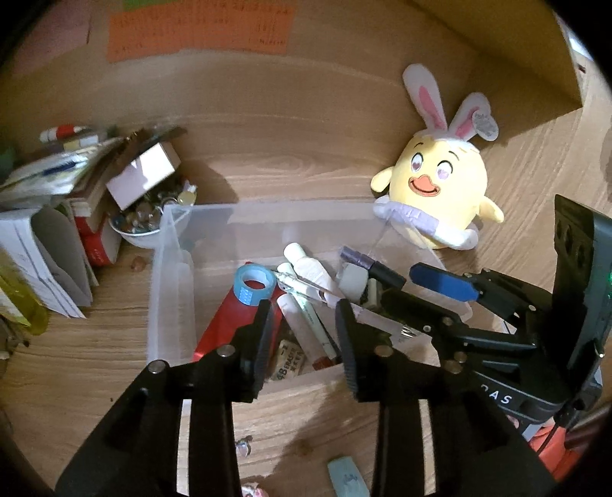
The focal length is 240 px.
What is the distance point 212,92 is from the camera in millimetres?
208

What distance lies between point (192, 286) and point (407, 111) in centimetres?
38.5

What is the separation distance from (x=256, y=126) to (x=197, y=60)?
0.378 feet

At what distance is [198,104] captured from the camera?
212 millimetres

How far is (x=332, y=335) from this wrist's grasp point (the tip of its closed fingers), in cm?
8.2

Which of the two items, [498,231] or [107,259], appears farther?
[498,231]

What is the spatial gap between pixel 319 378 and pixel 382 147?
0.347m

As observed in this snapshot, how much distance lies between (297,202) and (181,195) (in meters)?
0.127

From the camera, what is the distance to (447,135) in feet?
0.869

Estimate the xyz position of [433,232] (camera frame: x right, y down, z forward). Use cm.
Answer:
(16.1, -1.9, 26.3)

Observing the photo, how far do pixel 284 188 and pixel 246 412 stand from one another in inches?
11.53

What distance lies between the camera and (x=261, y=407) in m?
0.158

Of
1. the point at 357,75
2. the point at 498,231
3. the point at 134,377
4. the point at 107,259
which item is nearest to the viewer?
the point at 134,377

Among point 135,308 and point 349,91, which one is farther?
point 349,91

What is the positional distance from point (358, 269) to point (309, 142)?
0.188 m

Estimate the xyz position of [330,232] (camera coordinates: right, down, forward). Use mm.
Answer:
(29, -17, 272)

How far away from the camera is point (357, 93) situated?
0.264 metres

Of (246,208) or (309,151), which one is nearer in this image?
(246,208)

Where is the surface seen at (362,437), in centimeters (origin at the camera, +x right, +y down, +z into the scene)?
(4.9, 16.5, 15.0)

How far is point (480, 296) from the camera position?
141 mm

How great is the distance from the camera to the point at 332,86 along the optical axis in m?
0.248

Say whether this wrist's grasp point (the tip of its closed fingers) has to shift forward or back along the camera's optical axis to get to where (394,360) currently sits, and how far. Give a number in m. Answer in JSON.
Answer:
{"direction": "back", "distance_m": 0.061}

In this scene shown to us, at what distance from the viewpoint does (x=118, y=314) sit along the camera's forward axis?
175 mm

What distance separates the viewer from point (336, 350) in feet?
0.611

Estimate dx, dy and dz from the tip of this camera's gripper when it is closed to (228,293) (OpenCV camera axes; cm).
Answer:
(-7.3, 0.9, 7.9)

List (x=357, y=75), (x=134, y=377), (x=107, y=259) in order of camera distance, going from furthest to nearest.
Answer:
(x=357, y=75) > (x=107, y=259) > (x=134, y=377)

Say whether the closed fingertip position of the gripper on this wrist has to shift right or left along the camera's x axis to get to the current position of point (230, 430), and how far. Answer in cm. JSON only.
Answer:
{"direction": "left", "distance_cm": 2.0}
